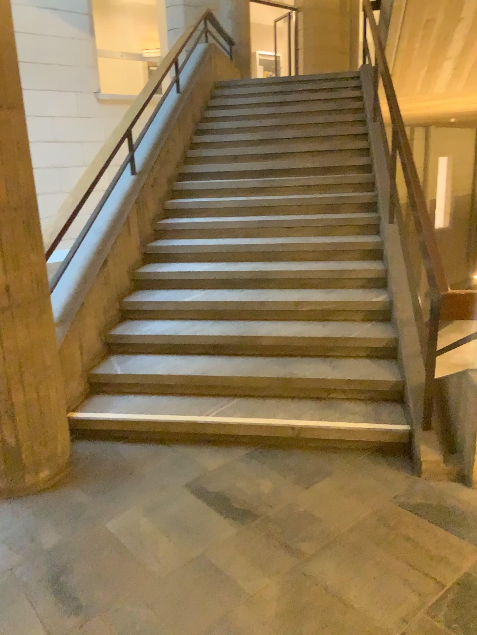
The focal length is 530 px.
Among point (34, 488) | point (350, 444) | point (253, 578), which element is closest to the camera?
point (253, 578)

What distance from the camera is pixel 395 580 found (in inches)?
77.5

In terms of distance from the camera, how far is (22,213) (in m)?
2.39

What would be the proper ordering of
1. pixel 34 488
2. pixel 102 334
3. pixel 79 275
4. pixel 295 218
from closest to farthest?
1. pixel 34 488
2. pixel 79 275
3. pixel 102 334
4. pixel 295 218

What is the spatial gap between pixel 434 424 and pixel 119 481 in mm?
1609

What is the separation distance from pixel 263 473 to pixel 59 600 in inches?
43.7

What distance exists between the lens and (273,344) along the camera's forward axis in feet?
11.4

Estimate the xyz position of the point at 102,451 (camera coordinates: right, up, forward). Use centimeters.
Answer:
(-75, -79, 294)

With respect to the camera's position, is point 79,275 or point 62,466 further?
point 79,275

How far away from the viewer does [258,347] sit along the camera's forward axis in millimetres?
3486

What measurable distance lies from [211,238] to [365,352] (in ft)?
5.63

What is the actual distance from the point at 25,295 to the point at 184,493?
1203 mm

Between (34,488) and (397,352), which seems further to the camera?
(397,352)

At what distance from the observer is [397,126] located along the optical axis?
13.0ft

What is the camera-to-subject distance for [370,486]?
254 cm

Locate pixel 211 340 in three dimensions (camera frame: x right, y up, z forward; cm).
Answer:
(-18, -20, 357)

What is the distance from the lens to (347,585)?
1951 mm

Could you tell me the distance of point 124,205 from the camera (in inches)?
164

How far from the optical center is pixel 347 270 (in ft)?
13.0

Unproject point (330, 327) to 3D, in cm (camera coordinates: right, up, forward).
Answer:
(62, -11, 354)

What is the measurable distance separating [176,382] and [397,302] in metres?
1.59

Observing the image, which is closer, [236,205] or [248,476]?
[248,476]

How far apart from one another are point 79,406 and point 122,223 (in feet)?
4.90
